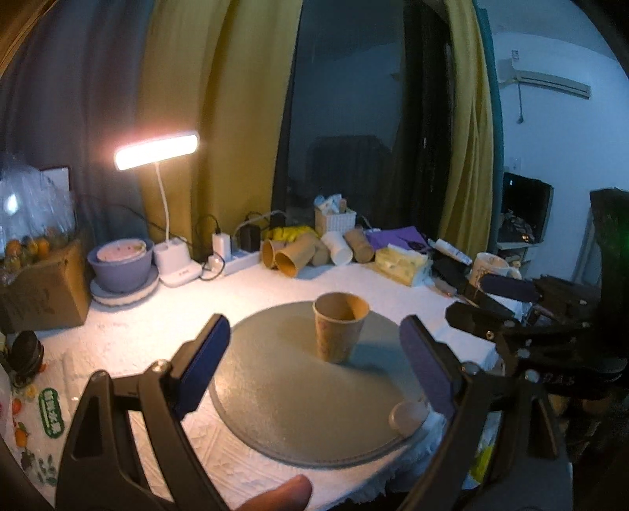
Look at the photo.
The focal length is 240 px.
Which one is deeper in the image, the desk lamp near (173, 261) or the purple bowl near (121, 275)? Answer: The desk lamp.
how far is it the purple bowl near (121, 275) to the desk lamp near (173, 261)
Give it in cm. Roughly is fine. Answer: About 14 cm.
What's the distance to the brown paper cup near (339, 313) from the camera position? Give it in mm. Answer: About 335 mm.
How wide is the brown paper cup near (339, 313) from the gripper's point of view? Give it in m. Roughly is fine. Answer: About 0.06 m.
